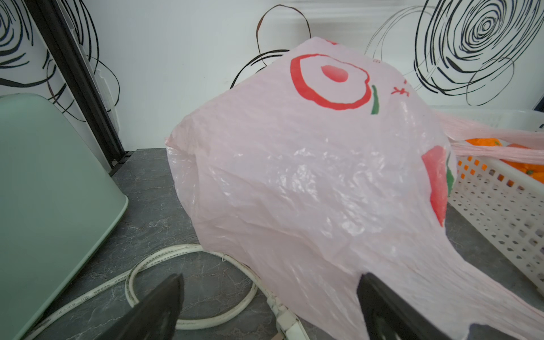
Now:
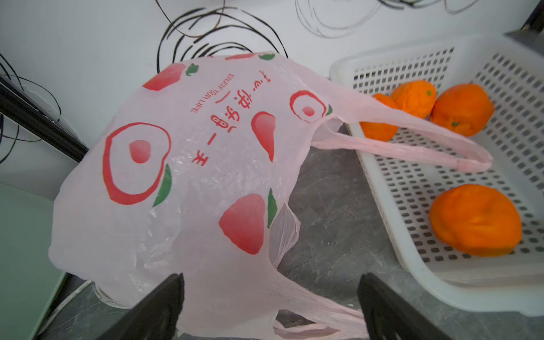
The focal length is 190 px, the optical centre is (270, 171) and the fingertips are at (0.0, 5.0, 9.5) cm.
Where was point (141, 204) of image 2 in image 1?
[354, 111]
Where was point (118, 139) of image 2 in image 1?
[307, 61]
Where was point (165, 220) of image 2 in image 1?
[390, 129]
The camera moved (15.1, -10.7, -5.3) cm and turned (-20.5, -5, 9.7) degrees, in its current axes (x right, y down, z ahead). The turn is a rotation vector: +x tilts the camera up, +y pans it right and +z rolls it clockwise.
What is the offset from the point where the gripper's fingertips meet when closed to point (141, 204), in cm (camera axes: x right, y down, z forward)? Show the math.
Same point in image 1: (354, 111)
Lens distortion: small
With the camera's turn undone = (354, 111) rotated by (20.5, 5, -9.7) degrees = (376, -4)
Disparity in x = 376 - 141 = 235 px
Pixels from centre = 376 - 270 = 106 px
Depth = (focal length × move right - pixels from centre × move ahead) / disparity = (190 × 15.1 - 106 × (-5.3)) / 235 = (2869 - (-561.8)) / 235 = 3430.8 / 235 = 14.6 cm
Right of the camera = (x - centre x) × depth / focal length = (141 - 270) × 14.6 / 190 = -9.9 cm
Down from the camera = (y - centre y) × depth / focal length = (204 - 171) × 14.6 / 190 = 2.5 cm
Offset = (right, down, depth) - fingertips = (-9.9, 2.5, 14.6) - (0.0, 5.0, 9.5) = (-9.9, -2.5, 5.1) cm
If I closed now, would that point be between the fingertips? no
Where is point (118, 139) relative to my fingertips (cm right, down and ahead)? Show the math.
Same point in image 1: (307, 61)
Lens distortion: small
With the camera's turn undone = (307, 61) rotated by (20.5, 5, -9.7) degrees = (308, -74)
Disparity in y = -74 - 139 = -213 px
Pixels from centre = -74 - 171 = -245 px
Depth = (focal length × move down - pixels from centre × move ahead) / disparity = (190 × (-10.7) - (-245) × (-5.3)) / (-213) = (-2033 - 1298.5) / (-213) = -3331.5 / (-213) = 15.6 cm
Right of the camera ≈ -12.4 cm
Down from the camera ≈ -2.5 cm
Offset = (right, down, depth) - fingertips = (-12.4, -2.5, 15.6) - (0.0, 5.0, 9.5) = (-12.4, -7.5, 6.1) cm
If I closed now, would that point be between the fingertips? no
